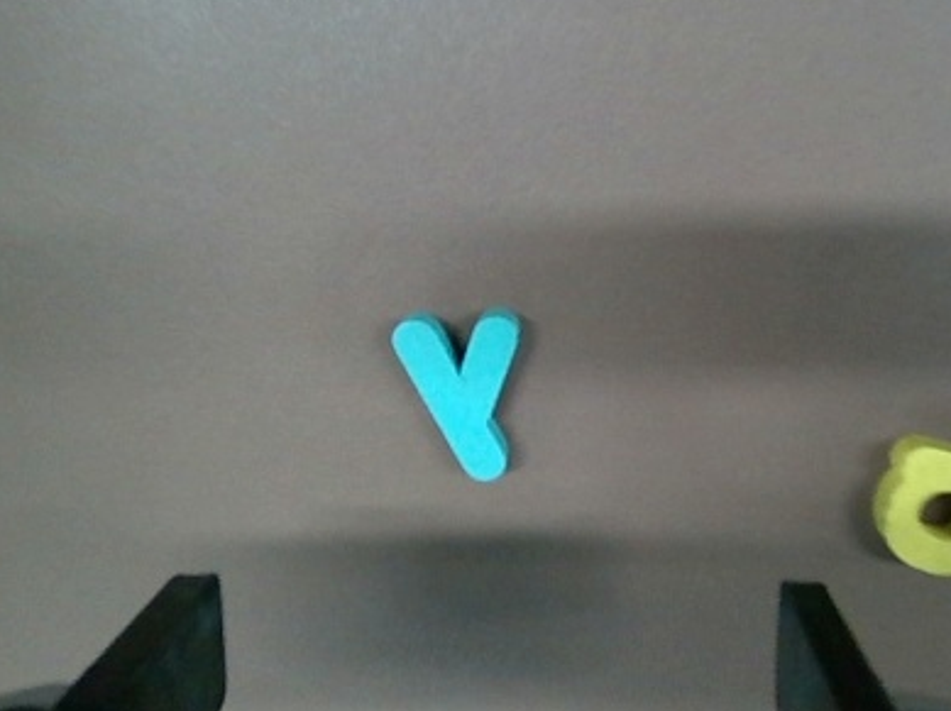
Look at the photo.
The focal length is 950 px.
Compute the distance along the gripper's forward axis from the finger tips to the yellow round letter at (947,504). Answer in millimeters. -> 27 mm.
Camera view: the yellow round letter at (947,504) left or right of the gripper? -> Right.
